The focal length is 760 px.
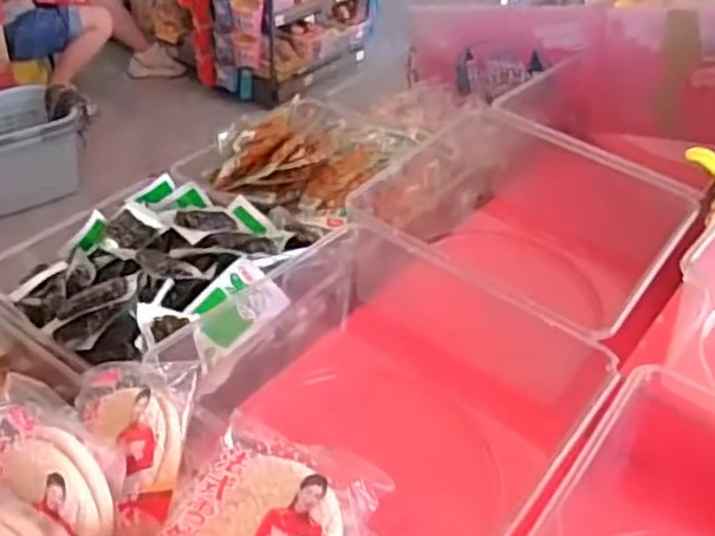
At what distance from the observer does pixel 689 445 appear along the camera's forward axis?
0.703 m

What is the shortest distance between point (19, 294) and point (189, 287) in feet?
0.613

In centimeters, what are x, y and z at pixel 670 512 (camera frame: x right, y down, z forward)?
(30.4, 23.9, 74.3)

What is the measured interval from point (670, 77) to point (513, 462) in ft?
2.341

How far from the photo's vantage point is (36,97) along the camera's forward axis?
8.421 ft

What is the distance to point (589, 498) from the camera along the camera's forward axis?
2.461ft

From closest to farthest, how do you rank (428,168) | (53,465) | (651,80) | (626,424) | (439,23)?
(53,465), (626,424), (428,168), (651,80), (439,23)

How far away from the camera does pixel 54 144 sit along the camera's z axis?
2.554m

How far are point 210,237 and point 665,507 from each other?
1.791 feet

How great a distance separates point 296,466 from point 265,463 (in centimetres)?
2.1

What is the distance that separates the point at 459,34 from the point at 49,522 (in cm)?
112.5

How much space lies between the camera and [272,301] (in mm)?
782

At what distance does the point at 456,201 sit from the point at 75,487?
72.0cm

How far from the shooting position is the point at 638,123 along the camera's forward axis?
122.3 cm

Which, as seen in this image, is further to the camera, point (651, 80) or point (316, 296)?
point (651, 80)

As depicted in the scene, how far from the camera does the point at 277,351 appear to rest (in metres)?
0.864

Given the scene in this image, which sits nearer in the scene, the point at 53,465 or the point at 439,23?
the point at 53,465

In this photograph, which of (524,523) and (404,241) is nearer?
(524,523)

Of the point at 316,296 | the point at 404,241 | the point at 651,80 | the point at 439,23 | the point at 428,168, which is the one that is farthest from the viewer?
the point at 439,23

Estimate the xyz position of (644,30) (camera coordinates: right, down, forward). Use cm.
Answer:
(41.8, -34.6, 114.6)

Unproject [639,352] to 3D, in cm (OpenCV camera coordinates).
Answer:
(27.7, 8.4, 75.9)

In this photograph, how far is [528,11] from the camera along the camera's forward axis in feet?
4.150

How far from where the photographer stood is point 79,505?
479mm
